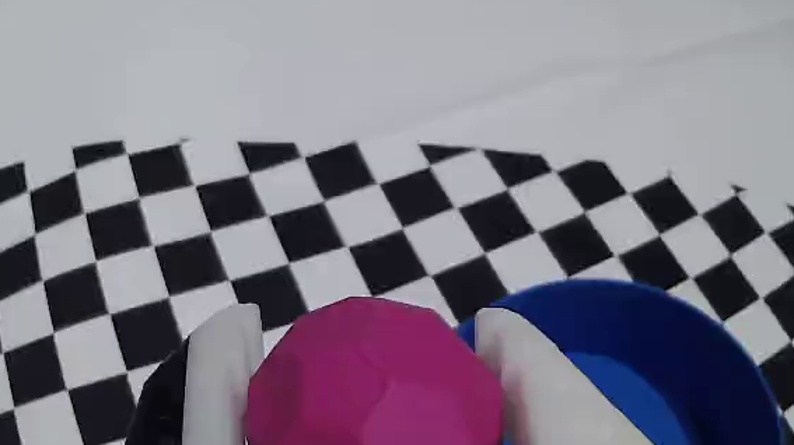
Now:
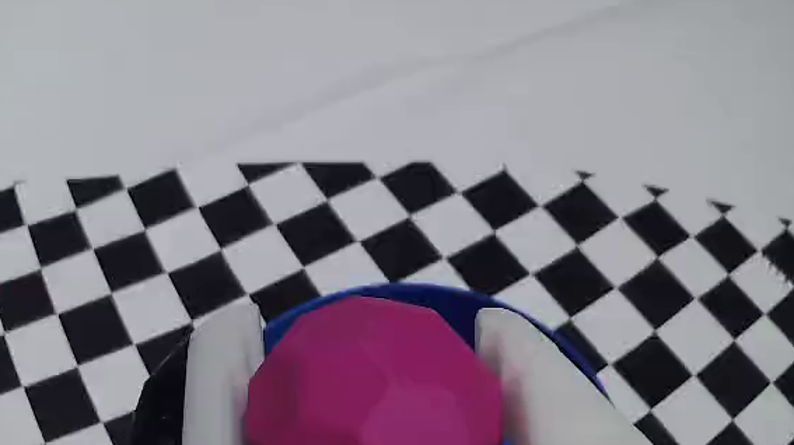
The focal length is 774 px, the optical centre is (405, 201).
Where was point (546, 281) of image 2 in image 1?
[703, 286]
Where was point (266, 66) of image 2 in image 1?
[442, 48]
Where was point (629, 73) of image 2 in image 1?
[774, 94]
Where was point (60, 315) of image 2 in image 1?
[232, 282]
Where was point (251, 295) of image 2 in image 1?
[433, 277]
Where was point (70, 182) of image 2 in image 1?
[240, 145]
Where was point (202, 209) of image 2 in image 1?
[383, 186]
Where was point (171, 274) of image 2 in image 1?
[352, 249]
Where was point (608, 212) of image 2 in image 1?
[756, 226]
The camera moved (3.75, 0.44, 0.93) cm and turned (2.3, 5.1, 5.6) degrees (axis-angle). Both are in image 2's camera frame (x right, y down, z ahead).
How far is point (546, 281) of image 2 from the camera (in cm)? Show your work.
In image 1: (703, 286)
Lens distortion: too large to triangulate
Estimated depth: about 23.9 cm
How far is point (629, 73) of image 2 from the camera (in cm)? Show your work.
In image 1: (774, 94)
Lens distortion: too large to triangulate
Estimated depth: about 30.8 cm
